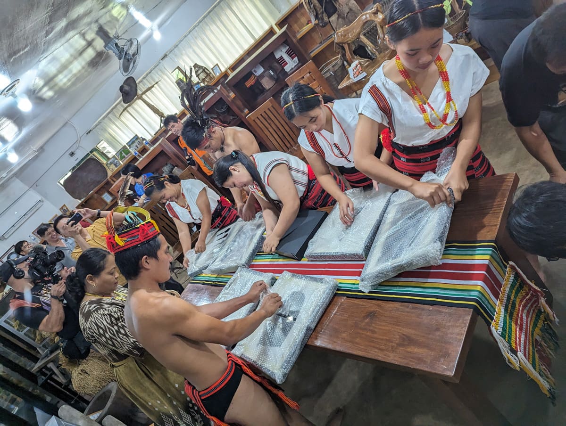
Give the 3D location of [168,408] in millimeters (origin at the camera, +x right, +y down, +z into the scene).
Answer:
(-647, 1105, 1801)

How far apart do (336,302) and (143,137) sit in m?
7.88

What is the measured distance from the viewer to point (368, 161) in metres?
1.17

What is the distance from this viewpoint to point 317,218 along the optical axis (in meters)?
1.72

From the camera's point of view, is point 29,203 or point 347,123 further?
point 29,203

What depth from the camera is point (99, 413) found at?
7.78 feet

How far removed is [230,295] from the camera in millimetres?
1692

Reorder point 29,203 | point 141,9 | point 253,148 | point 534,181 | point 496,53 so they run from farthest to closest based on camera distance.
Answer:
1. point 29,203
2. point 141,9
3. point 253,148
4. point 534,181
5. point 496,53

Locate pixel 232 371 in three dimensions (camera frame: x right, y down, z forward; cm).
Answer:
(-20, 64, 129)

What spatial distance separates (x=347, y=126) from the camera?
165 centimetres

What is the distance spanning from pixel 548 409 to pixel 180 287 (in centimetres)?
293

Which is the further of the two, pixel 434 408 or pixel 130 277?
pixel 434 408

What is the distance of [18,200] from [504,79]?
7.64m

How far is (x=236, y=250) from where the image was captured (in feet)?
6.73

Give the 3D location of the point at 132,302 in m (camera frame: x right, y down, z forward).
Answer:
(-0.57, 0.34, 1.21)

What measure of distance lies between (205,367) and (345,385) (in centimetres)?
108

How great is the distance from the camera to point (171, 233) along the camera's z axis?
14.3 feet

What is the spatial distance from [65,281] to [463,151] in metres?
2.64

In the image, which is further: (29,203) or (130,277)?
(29,203)

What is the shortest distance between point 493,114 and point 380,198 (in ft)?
6.40

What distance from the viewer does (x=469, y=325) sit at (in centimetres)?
87

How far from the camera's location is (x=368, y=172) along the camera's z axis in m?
1.19

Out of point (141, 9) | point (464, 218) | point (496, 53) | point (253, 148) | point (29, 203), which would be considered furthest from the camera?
point (29, 203)
